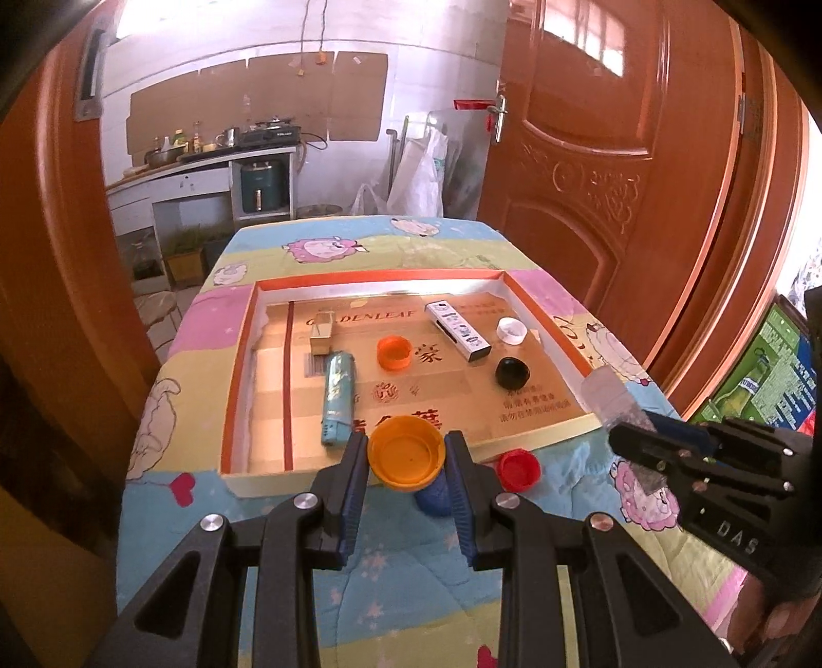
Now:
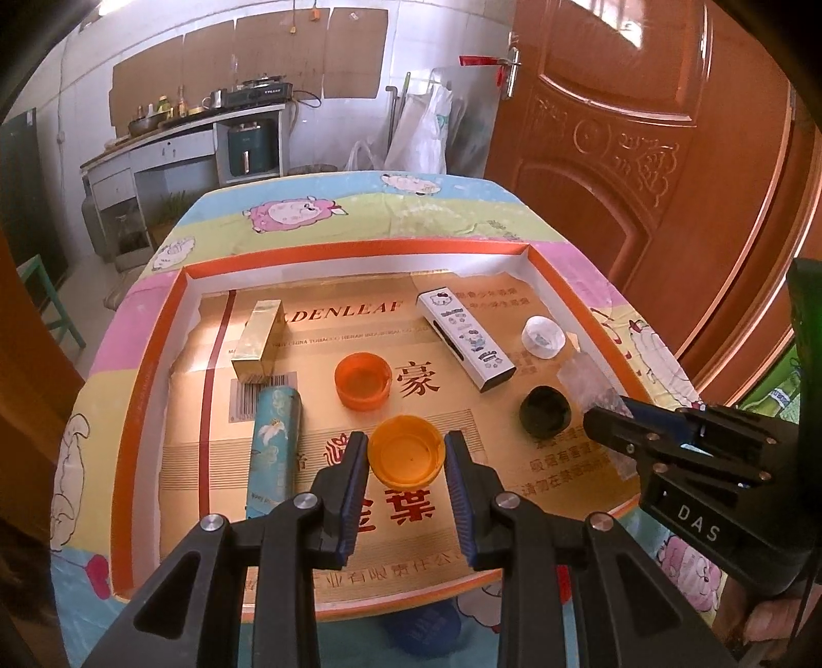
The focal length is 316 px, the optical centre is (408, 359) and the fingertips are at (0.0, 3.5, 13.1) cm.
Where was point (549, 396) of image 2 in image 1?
[515, 364]
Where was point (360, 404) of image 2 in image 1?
[393, 367]
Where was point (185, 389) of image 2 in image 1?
[266, 359]
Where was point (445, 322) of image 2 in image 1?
[444, 320]
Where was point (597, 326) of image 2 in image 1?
[555, 327]
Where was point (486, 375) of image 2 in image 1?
[471, 349]
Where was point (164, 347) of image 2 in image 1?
[249, 334]
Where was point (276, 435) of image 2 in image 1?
[342, 379]
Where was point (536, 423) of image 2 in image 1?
[506, 382]
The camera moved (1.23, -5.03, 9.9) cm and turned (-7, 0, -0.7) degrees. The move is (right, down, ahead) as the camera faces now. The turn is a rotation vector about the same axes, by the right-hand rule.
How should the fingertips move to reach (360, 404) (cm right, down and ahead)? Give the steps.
Match in image 1: (393, 367)
Lens distortion: small
With the camera's turn undone = (393, 367) rotated by (7, 0, 0.7) degrees = (393, 328)
Disparity in y = 328 − 404 = -76 px
Pixels from centre = 328 − 359 = -31 px
Depth = (focal length × move down − pixels from centre × move ahead) / disparity = (316 × (-5.03) − (-31) × 9.9) / (-76) = (-1589.48 − (-306.9)) / (-76) = -1282.58 / (-76) = 16.9 cm
Right of the camera = (x − centre x) × depth / focal length = (360 − 408) × 16.9 / 316 = -2.6 cm
Down from the camera = (y − centre y) × depth / focal length = (404 − 359) × 16.9 / 316 = 2.4 cm
Offset = (right, down, depth) − fingertips = (-2.6, 2.4, 16.9) − (0.0, 3.5, 13.1) = (-2.6, -1.1, 3.8) cm
If I closed now, would that point be between the fingertips? no
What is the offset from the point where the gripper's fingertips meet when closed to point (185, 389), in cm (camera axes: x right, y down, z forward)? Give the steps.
Match in image 1: (266, 359)
Lens distortion: too large to triangulate
Depth ≈ 15.6 cm
Right of the camera ≈ -13.5 cm
Down from the camera ≈ 1.8 cm
Offset = (right, down, depth) − fingertips = (-13.5, 1.8, 15.6) − (0.0, 3.5, 13.1) = (-13.5, -1.7, 2.5) cm
If I closed now, would that point be between the fingertips? no
